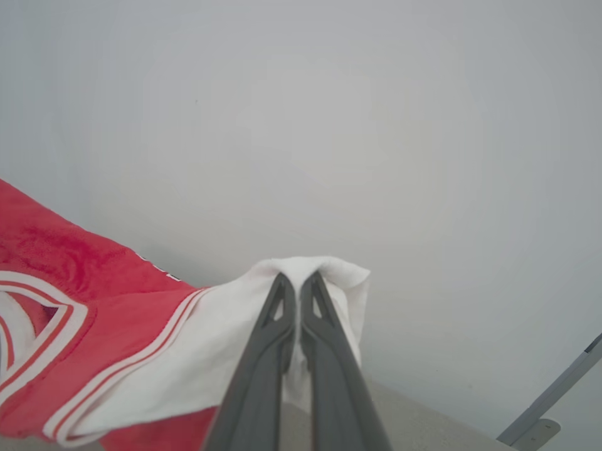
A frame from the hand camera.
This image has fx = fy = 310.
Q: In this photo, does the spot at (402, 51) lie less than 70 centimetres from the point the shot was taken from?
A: yes
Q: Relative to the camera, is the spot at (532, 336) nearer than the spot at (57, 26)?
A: yes
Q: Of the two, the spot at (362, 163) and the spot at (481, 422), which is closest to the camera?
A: the spot at (362, 163)
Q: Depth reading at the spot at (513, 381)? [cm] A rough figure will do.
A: 58 centimetres
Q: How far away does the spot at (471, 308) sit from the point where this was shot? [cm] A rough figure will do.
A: 55 centimetres
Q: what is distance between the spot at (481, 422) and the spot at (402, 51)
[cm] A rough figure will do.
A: 72 centimetres
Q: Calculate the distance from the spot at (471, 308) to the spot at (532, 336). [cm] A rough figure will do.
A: 10 centimetres
